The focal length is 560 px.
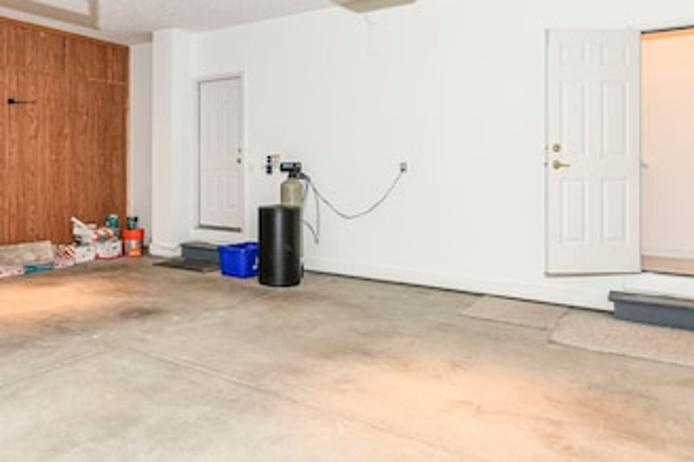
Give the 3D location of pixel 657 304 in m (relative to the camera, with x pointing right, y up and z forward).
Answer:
(2.26, -0.51, 5.05)

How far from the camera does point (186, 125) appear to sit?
719cm

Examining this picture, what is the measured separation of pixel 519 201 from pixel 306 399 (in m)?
3.28

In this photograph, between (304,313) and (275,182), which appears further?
(275,182)

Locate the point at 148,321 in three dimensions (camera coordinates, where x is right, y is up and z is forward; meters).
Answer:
(-1.56, -0.70, 4.24)

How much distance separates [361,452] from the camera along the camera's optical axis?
8.54 feet

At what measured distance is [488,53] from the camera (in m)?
5.58

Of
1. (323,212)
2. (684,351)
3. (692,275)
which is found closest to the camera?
(684,351)

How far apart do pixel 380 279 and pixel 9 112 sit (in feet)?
15.6

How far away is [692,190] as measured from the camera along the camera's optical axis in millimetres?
7403

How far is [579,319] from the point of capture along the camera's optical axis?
201 inches

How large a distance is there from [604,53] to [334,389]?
12.4 ft

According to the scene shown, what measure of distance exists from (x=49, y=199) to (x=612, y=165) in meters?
6.11

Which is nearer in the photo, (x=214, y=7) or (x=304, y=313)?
(x=304, y=313)

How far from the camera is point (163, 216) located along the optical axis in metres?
7.24

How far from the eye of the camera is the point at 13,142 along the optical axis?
6064 mm

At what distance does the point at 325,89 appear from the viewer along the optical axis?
634 centimetres

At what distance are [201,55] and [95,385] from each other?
5.26m

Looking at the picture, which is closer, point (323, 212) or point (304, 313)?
point (304, 313)

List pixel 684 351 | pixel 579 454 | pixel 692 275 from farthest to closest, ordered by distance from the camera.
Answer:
pixel 692 275 > pixel 684 351 > pixel 579 454

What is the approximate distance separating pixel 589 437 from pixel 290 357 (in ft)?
5.24

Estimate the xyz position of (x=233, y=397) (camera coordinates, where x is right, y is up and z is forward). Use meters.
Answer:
(-0.63, -0.86, 3.01)

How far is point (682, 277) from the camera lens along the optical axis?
532cm
